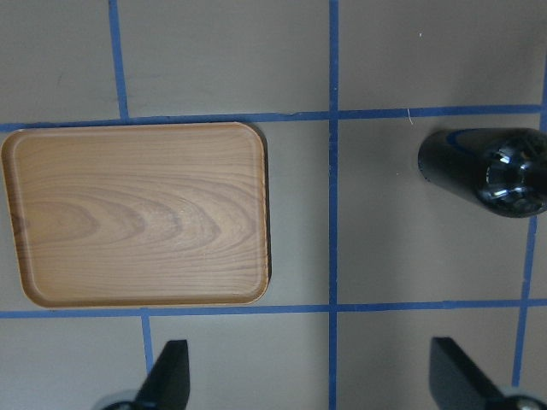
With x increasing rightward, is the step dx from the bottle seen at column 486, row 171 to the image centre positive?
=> no
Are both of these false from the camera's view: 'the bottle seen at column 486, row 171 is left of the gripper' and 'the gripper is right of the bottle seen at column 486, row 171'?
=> yes
